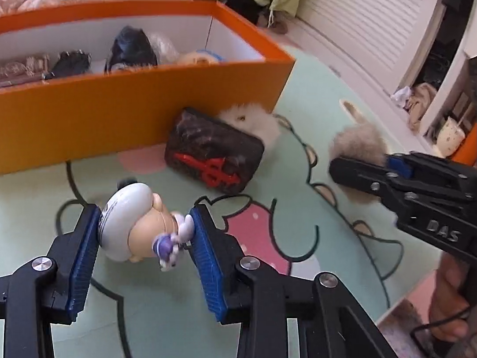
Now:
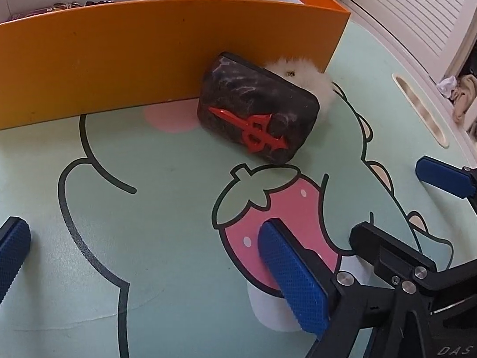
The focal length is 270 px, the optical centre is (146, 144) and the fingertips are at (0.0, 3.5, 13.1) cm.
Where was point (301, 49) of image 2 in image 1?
[250, 95]
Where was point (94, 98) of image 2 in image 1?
[78, 148]
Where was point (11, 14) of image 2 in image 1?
out of view
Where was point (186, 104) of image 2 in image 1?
[155, 149]
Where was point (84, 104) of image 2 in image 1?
[69, 153]
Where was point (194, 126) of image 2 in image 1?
[162, 168]
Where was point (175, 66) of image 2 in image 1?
[145, 120]
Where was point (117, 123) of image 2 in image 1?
[99, 169]
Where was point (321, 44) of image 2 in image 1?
[268, 90]
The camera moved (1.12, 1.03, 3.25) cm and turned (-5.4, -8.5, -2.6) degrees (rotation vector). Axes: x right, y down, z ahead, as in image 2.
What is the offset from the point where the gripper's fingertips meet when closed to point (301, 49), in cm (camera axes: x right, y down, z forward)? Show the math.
Match in image 1: (250, 95)
Lens distortion: too large to triangulate
Estimated depth ≈ 14.8 cm
Right of the camera ≈ 10.2 cm
Down from the camera ≈ -6.3 cm
From the fingertips = (right, down, depth) - fingertips = (10.2, -6.3, 14.8) - (0.0, 3.5, 13.1) = (10.2, -9.8, 1.7) cm
Between the fingers? no
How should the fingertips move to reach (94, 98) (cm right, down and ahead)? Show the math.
Match in image 1: (78, 148)
Lens distortion: small
Corrected for the turn = (78, 148) rotated by (5.4, 8.5, 2.6) degrees = (120, 121)
Disparity in x = 120 - 94 = 26 px
Pixels from centre = 120 - 146 = -26 px
Depth = (focal length × move right - pixels from centre × move ahead) / disparity = (270 × 1.12 - (-26) × 3.25) / 26 = (302.4 - (-84.5)) / 26 = 386.9 / 26 = 14.9 cm
Right of the camera = (x - centre x) × depth / focal length = (94 - 146) × 14.9 / 270 = -2.9 cm
Down from the camera = (y - centre y) × depth / focal length = (98 - 144) × 14.9 / 270 = -2.5 cm
From the fingertips = (right, down, depth) - fingertips = (-2.9, -2.5, 14.9) - (0.0, 3.5, 13.1) = (-2.9, -6.0, 1.8) cm
Between the fingers? no
